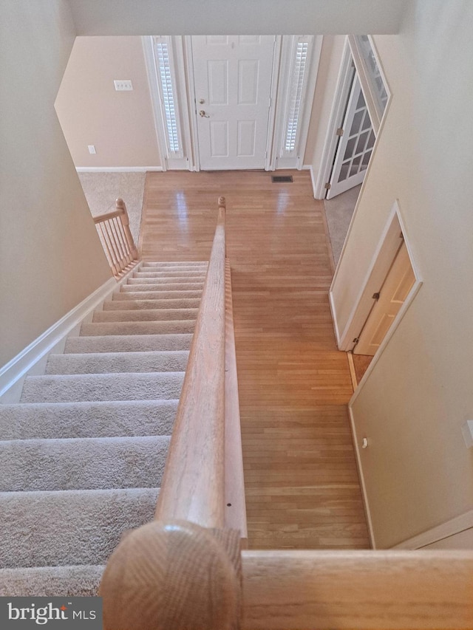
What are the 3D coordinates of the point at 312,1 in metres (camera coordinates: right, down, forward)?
(0.46, -1.90, 2.22)

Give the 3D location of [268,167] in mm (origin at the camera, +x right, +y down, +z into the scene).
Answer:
(462, -2125, 5250)

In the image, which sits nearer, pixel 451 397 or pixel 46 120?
pixel 451 397

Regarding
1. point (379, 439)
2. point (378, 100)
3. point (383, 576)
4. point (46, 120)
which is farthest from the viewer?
point (378, 100)

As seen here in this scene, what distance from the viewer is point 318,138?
4.84m

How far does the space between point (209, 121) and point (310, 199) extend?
1.67 meters

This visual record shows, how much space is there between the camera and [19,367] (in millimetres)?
1785

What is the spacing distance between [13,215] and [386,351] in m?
2.17

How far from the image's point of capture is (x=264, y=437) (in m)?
2.93

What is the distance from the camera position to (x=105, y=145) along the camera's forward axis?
16.6 feet

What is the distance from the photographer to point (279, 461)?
2.81 meters

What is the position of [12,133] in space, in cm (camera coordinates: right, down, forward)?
(-100, -81, 163)

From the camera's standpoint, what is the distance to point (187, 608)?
0.32 metres

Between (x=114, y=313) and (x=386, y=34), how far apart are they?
8.42 feet

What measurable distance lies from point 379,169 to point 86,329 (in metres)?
2.27

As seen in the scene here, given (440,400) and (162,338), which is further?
(162,338)

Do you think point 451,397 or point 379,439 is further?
point 379,439

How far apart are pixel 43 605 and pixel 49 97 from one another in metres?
2.26

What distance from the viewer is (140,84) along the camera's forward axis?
14.4ft

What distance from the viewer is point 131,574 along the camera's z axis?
33 cm

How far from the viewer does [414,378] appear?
1.89 metres

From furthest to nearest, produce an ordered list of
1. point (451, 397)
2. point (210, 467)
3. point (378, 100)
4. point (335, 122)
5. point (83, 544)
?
point (335, 122) → point (378, 100) → point (451, 397) → point (83, 544) → point (210, 467)

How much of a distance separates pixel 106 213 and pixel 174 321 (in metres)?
1.34
